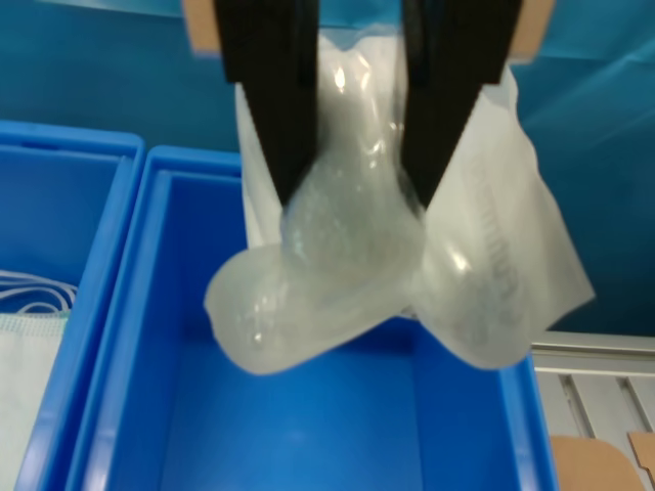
In this picture, how far from the camera is the surface at (162,161) in mm?
266mm
Where in the image can you see a blue bin? Don't guess: give 'null' if it isn't shown.
(308,431)
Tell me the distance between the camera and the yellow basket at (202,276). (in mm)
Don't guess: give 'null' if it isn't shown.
null
